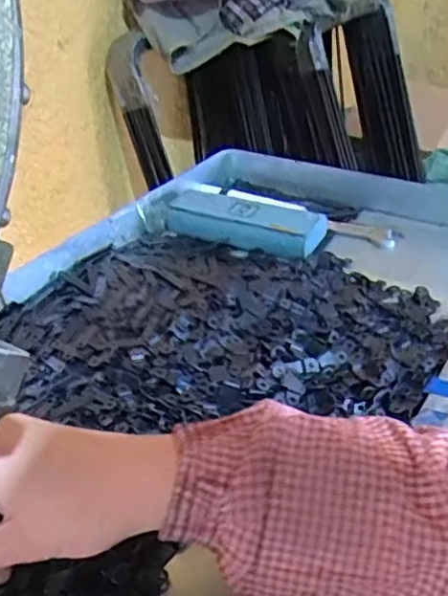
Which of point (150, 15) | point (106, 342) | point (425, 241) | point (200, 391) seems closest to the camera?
point (200, 391)

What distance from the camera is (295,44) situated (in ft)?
4.722

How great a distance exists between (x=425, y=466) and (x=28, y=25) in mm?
1384

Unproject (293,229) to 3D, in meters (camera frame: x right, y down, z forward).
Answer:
(0.067, -0.064, 0.641)

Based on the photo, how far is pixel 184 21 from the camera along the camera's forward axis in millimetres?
1430

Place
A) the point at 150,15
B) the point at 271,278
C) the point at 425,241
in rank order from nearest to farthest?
1. the point at 271,278
2. the point at 425,241
3. the point at 150,15

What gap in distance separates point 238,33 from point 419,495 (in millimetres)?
1289

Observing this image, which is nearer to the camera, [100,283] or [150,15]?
[100,283]

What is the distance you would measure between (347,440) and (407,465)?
0.101 feet

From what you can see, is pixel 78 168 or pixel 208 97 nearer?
pixel 78 168

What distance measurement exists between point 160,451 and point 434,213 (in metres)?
0.477

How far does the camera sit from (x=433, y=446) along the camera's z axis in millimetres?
311

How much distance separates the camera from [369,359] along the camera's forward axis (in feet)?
1.571

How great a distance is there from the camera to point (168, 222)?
2.309 feet

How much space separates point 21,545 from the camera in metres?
0.295

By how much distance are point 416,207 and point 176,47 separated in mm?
920

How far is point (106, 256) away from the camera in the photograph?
0.653 metres

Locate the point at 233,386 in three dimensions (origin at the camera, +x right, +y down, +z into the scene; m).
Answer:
(0.006, 0.062, 0.456)

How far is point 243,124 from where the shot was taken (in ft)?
5.644

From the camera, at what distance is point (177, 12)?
142.8cm

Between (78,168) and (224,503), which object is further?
(78,168)

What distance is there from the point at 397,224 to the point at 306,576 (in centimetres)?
46.2

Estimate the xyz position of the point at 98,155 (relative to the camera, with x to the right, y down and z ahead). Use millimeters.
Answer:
(-293, -327, 1593)
